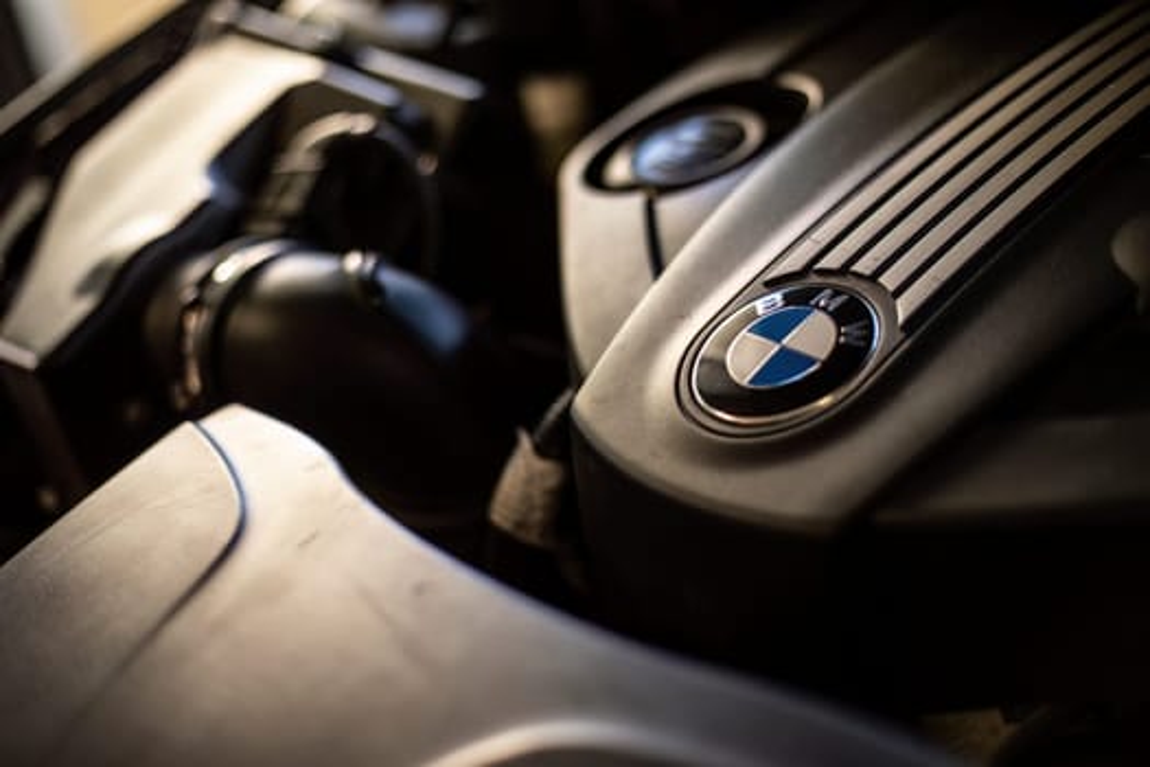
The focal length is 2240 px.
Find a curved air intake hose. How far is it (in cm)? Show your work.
Location: (345, 369)
Opposite edges: (174, 277), (507, 452)
Span in pixels = sqrt((507 - 174)**2 + (452 - 277)**2) = 376 px
Physical span ~ 15.0 cm
Distance from the camera = focal length * physical span / span in pixels = 2240 * 15.0 / 376 = 89.4 cm
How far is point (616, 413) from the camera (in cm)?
73.9
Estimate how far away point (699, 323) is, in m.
0.770
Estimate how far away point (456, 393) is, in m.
0.896
